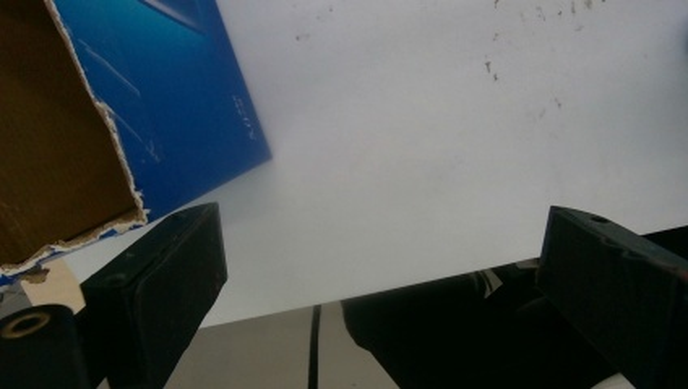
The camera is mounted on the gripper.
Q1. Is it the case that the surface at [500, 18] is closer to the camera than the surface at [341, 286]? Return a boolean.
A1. True

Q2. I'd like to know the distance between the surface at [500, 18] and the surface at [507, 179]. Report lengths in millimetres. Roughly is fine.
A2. Around 120 mm.

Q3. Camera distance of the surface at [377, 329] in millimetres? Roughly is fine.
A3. Estimated at 416 mm.

